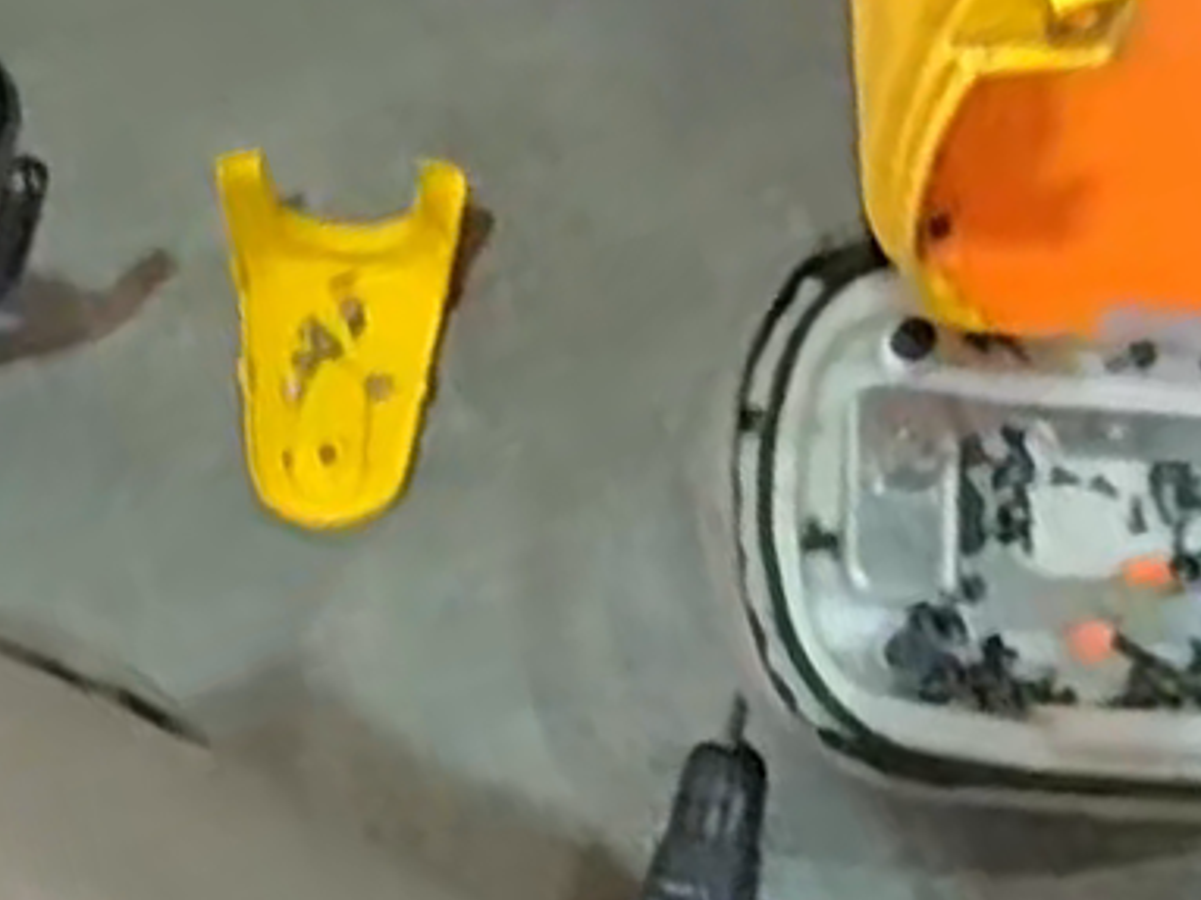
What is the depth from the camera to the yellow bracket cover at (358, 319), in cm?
89.5
